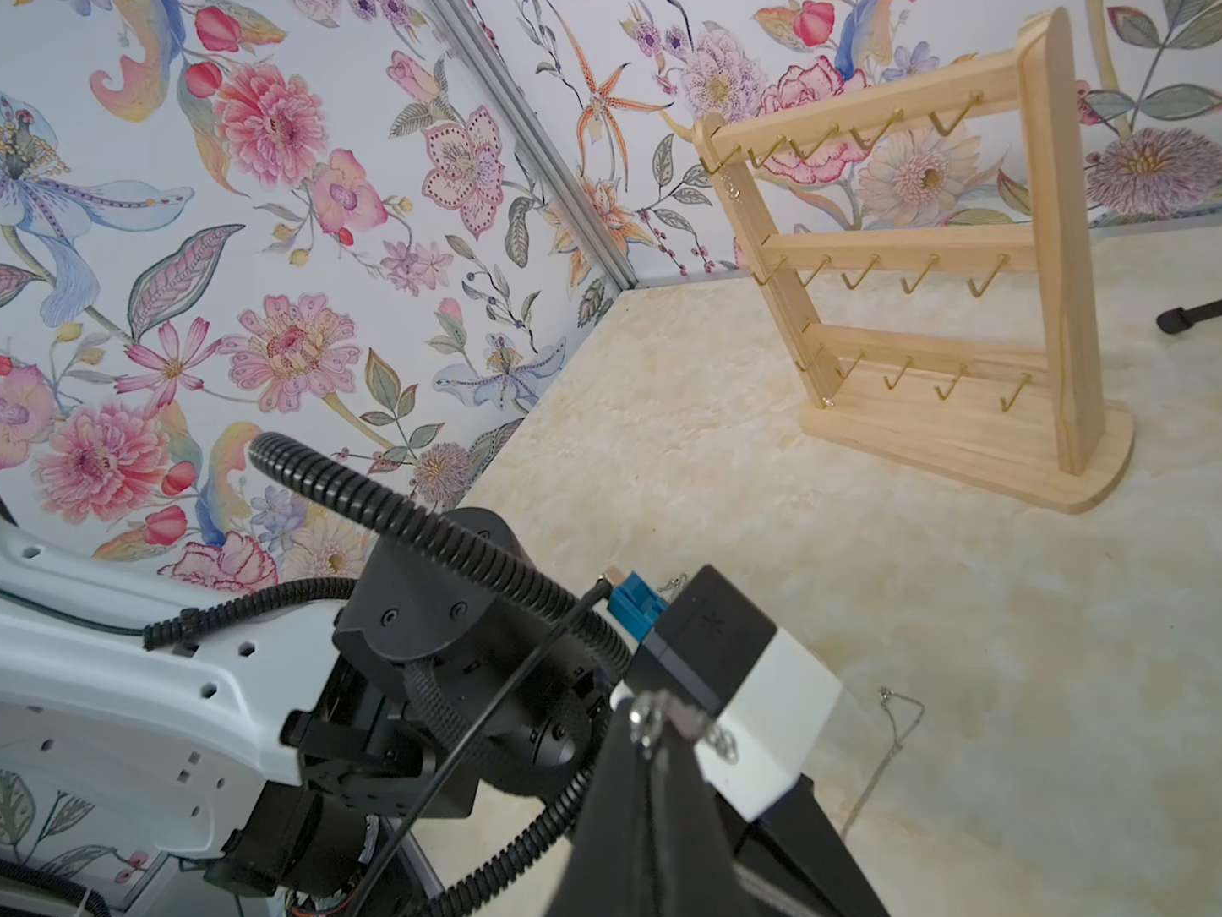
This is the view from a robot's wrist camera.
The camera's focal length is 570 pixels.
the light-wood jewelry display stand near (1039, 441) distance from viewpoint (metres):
0.409
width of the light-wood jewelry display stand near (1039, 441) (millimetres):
230
